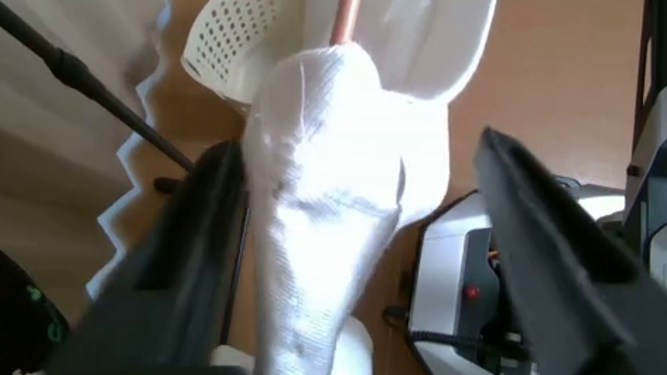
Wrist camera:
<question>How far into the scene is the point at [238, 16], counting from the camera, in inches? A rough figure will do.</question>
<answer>The camera is 47 inches from the point at [238, 16].</answer>
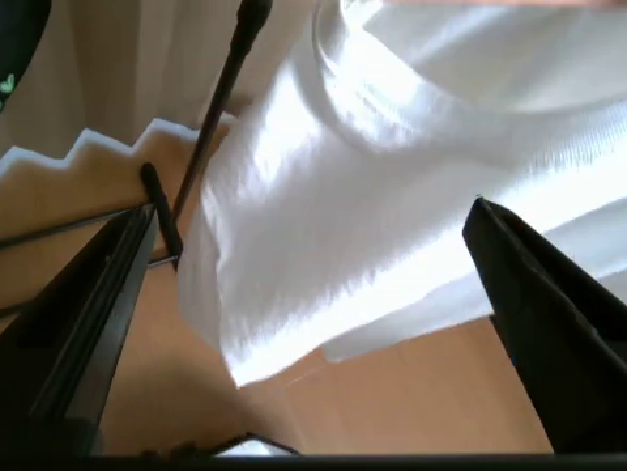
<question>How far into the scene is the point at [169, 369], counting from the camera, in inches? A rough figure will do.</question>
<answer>The camera is 41 inches from the point at [169, 369].</answer>
